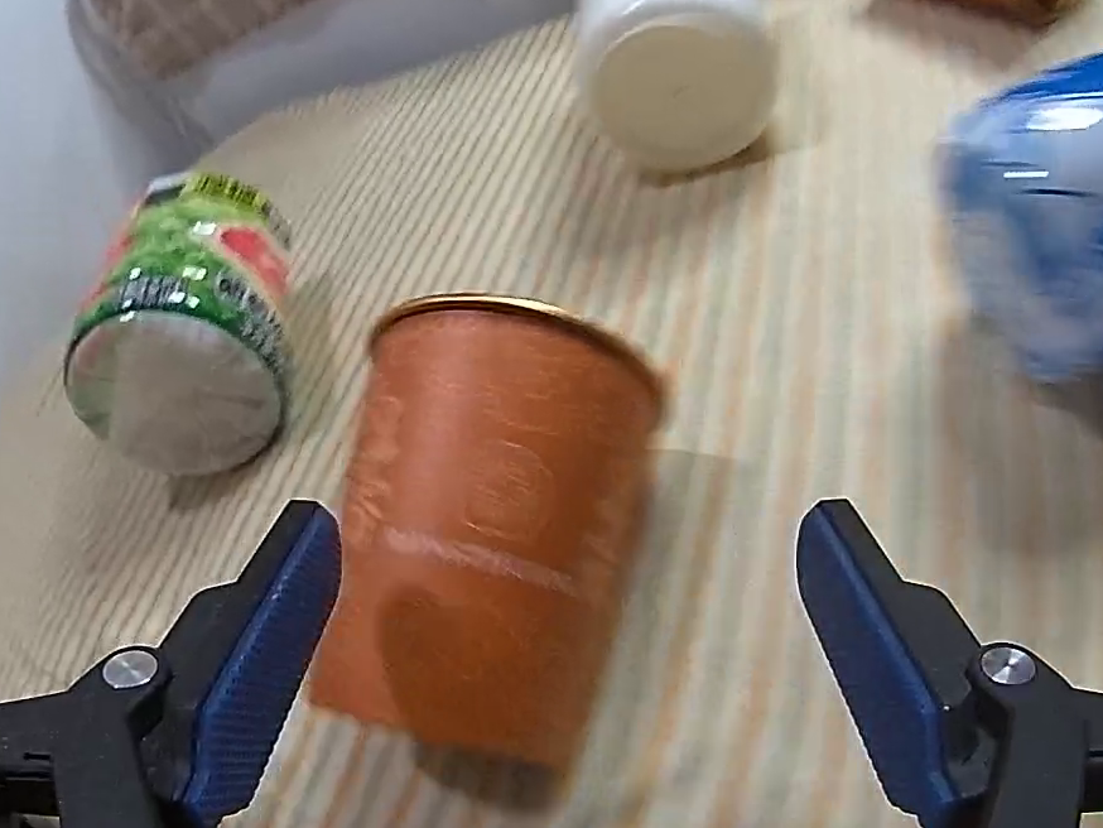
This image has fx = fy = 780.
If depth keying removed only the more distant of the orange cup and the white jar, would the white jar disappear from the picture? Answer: Yes
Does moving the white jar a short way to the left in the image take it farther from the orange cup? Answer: No
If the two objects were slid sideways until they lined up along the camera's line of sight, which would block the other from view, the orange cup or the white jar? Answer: The orange cup
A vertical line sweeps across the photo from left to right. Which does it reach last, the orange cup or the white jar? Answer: The white jar
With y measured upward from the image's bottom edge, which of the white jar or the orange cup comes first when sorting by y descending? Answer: The white jar
